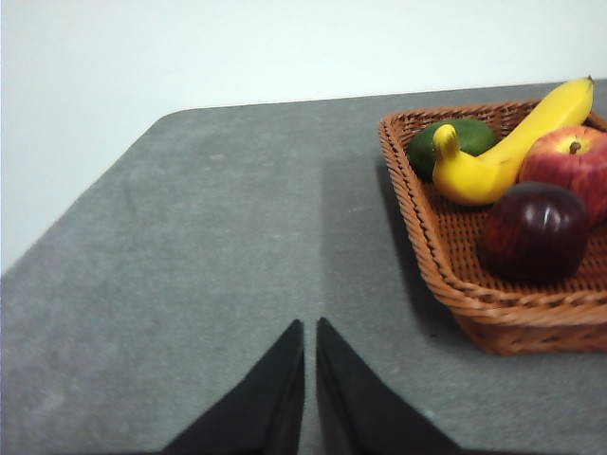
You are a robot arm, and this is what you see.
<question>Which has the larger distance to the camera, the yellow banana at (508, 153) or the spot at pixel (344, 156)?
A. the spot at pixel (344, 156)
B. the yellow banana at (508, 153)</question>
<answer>A</answer>
